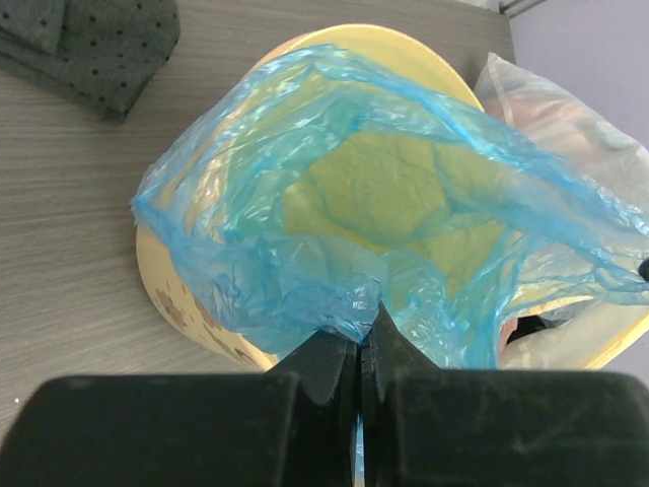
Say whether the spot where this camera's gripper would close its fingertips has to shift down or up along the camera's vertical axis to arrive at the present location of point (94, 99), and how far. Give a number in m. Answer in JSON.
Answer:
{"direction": "up", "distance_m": 0.135}

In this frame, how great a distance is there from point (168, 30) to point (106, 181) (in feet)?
0.473

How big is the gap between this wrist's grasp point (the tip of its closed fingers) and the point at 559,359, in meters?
0.459

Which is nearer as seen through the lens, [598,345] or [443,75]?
[443,75]

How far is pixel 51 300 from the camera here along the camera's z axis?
0.371m

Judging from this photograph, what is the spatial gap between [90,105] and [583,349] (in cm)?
56.2

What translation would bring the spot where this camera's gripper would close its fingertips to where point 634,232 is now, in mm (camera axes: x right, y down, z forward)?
(151, -24, 66)

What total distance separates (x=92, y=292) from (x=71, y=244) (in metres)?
0.044

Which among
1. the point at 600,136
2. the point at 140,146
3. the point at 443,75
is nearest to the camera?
the point at 443,75

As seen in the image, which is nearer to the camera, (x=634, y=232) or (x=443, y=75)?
(x=634, y=232)

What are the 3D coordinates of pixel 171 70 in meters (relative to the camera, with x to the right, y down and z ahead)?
(-0.146, -0.168, 0.439)

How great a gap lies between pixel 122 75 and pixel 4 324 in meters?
0.212

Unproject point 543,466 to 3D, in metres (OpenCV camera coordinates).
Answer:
(0.015, 0.015, 0.028)

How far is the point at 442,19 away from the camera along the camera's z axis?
2.234 ft

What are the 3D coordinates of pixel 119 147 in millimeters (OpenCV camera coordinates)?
(-181, -85, 407)

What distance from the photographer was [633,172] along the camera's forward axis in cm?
43.7

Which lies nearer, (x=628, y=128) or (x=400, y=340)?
(x=400, y=340)

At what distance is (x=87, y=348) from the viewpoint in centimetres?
38.2

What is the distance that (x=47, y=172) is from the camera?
0.376 metres

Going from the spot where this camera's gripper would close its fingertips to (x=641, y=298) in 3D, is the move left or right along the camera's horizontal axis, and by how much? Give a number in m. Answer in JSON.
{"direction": "right", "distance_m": 0.157}

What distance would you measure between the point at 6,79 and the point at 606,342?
0.620 meters

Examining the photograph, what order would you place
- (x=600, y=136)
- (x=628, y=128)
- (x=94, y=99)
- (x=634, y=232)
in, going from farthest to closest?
(x=628, y=128), (x=600, y=136), (x=94, y=99), (x=634, y=232)

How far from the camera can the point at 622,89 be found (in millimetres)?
684

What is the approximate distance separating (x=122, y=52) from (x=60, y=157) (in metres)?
0.103

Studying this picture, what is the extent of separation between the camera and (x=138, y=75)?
0.374m

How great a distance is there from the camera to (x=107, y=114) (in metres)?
0.404

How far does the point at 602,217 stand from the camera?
212 millimetres
